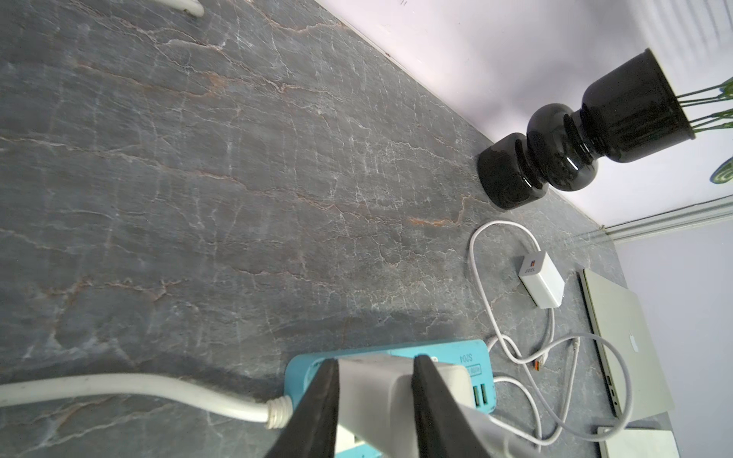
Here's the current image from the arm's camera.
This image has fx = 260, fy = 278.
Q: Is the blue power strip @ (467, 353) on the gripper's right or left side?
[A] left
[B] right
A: [B] right
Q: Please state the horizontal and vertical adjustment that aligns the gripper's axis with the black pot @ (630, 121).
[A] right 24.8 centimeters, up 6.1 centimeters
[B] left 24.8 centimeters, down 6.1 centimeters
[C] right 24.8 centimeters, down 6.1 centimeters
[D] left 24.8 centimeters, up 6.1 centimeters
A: [A] right 24.8 centimeters, up 6.1 centimeters
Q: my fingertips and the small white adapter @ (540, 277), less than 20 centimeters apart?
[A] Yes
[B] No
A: [B] No
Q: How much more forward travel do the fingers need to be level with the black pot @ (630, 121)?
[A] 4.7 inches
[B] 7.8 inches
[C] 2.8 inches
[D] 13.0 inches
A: [B] 7.8 inches
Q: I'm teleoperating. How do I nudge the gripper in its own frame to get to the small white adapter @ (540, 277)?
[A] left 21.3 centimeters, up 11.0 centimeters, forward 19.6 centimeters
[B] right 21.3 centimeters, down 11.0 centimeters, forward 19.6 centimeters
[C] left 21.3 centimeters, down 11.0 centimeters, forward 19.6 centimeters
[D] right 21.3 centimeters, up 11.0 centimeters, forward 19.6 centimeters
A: [B] right 21.3 centimeters, down 11.0 centimeters, forward 19.6 centimeters
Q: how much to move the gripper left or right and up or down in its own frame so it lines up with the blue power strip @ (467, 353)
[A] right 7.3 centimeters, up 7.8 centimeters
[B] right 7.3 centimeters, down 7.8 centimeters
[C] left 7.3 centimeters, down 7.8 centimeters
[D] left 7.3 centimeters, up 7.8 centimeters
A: [B] right 7.3 centimeters, down 7.8 centimeters
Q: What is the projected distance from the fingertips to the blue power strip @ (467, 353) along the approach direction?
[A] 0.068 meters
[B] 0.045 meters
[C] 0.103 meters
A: [A] 0.068 meters
